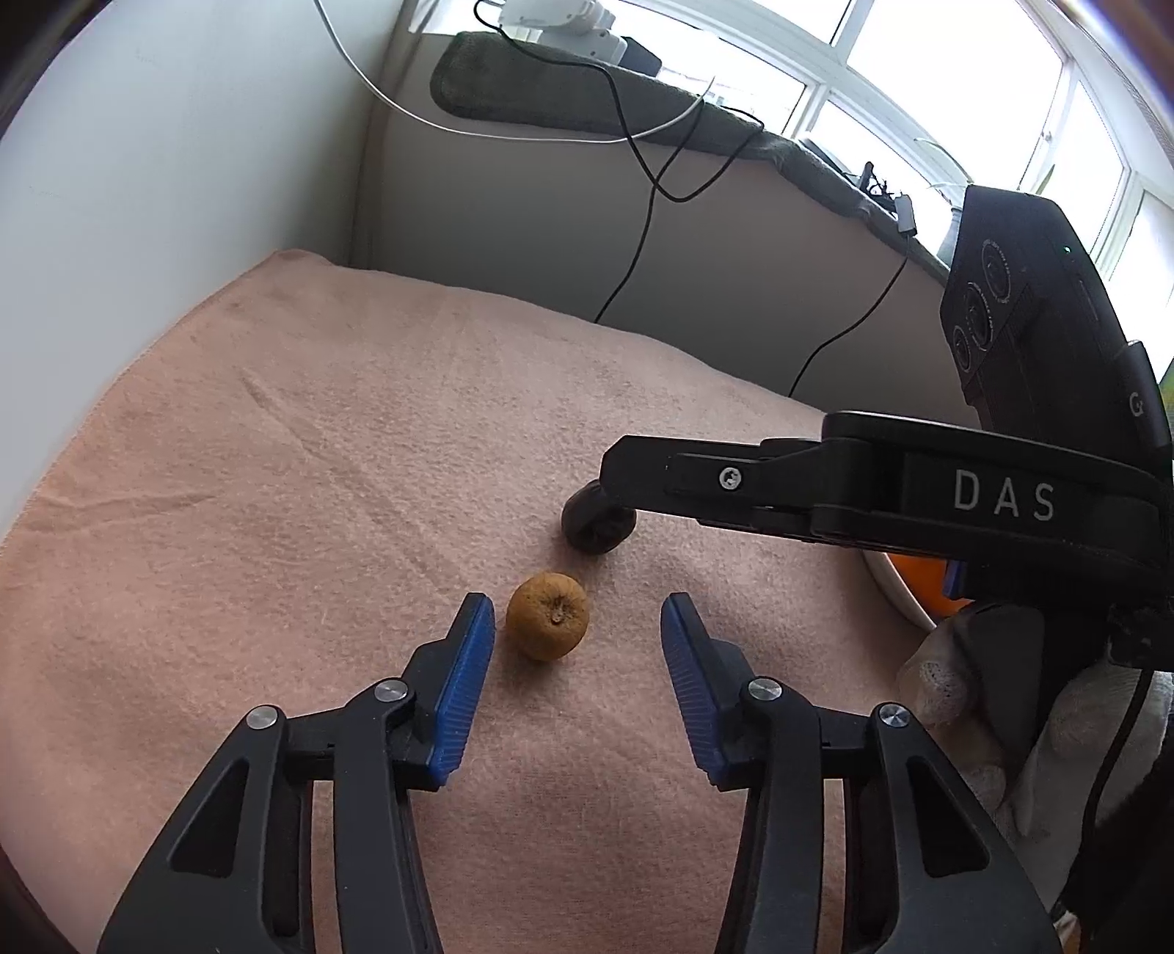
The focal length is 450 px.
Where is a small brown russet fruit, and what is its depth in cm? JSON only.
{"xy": [548, 614], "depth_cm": 12.6}
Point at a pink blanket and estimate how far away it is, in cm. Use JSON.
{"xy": [283, 505], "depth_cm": 13.5}
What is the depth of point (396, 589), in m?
0.133
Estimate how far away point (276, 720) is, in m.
0.062
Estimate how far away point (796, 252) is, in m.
0.366
